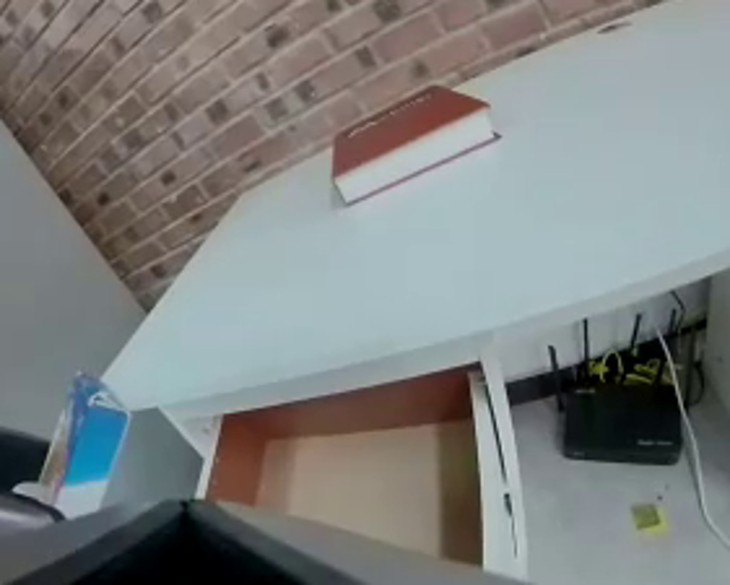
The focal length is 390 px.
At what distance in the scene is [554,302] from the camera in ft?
0.69

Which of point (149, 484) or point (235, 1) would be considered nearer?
point (235, 1)

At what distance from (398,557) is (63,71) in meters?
0.99

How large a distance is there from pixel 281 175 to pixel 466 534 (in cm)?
65.0

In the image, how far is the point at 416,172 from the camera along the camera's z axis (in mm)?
414

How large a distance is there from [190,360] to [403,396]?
21.7 cm

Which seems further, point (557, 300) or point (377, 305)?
point (377, 305)

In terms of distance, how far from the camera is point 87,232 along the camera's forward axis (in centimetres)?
82.6

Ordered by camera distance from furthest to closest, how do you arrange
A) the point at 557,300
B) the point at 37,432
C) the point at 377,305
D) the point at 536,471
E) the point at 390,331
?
the point at 536,471 > the point at 37,432 > the point at 377,305 > the point at 390,331 > the point at 557,300

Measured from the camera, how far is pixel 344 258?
13.46 inches

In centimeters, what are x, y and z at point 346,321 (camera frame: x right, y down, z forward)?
(-1.1, 1.9, 26.7)

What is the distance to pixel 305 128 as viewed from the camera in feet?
2.41

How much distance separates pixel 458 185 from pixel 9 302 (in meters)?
0.74

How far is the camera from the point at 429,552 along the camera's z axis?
0.36 metres

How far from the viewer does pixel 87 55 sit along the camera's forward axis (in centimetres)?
60.7

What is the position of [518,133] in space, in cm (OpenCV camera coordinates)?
(15.7, -15.1, 39.7)

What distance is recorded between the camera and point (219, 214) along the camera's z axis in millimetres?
821
